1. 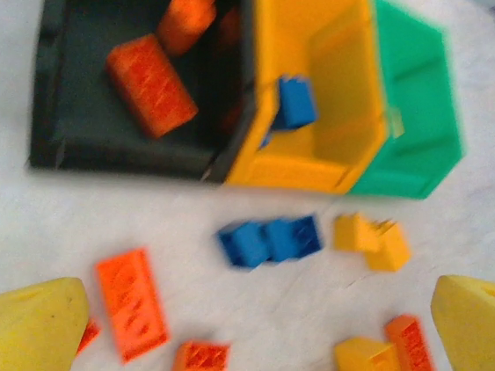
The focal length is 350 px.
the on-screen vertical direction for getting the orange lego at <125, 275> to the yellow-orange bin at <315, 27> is up
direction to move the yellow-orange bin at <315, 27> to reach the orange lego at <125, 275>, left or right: left
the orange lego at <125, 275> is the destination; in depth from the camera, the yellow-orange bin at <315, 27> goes closer
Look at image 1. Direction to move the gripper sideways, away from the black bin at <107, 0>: right.
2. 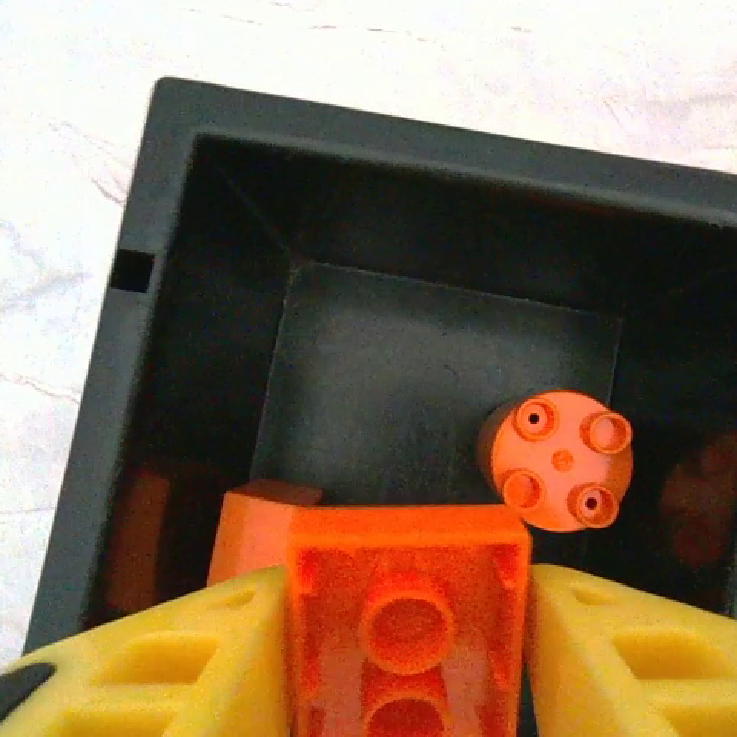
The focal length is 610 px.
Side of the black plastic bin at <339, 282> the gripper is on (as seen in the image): right
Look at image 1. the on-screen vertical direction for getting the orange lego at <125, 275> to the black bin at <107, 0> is up
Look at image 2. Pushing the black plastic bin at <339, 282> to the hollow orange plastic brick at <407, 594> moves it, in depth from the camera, closer
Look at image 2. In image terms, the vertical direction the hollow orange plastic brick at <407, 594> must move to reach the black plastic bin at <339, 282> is up.
